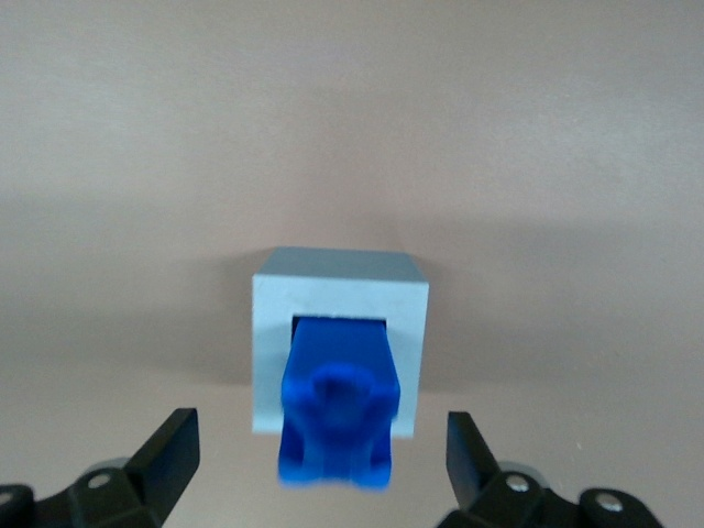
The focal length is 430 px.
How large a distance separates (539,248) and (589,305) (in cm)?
6.0

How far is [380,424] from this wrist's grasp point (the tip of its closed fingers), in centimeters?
2.5

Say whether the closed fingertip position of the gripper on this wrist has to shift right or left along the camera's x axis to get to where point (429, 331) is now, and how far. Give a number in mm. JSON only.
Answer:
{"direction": "right", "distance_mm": 63}

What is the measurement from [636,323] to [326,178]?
255mm

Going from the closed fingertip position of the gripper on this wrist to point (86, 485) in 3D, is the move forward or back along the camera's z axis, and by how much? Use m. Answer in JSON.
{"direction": "back", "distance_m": 0.060}

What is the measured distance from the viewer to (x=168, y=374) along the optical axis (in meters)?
0.309

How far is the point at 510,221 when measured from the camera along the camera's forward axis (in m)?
0.295

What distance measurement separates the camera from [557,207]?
0.294 metres

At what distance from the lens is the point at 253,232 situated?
0.949ft

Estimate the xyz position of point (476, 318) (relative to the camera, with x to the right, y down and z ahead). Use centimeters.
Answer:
(8.8, 3.9, 31.0)

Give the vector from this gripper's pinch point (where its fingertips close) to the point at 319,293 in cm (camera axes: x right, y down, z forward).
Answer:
(-1.0, -3.8, 6.6)

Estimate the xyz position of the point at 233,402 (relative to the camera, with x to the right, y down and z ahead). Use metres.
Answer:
(-0.092, 0.103, 0.317)

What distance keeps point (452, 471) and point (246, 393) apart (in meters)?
0.219

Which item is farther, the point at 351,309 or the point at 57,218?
the point at 57,218

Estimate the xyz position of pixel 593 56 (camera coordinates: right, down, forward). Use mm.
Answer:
(154, -136, 273)

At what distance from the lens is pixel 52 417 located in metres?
0.313

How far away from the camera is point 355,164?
0.282 m

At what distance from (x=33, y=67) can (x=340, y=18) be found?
192mm

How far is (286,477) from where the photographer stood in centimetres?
16.4

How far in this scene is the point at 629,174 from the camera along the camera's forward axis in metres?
0.292

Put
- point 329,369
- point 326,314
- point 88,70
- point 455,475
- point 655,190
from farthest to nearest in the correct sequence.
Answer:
point 655,190 > point 88,70 > point 326,314 > point 329,369 > point 455,475

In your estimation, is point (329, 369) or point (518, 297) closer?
point (329, 369)

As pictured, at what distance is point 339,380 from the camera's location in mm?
176

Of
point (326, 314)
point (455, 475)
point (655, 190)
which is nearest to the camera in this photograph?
point (455, 475)

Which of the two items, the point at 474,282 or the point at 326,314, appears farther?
the point at 474,282

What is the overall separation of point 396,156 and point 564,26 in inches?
5.29

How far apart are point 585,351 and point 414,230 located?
16.4cm
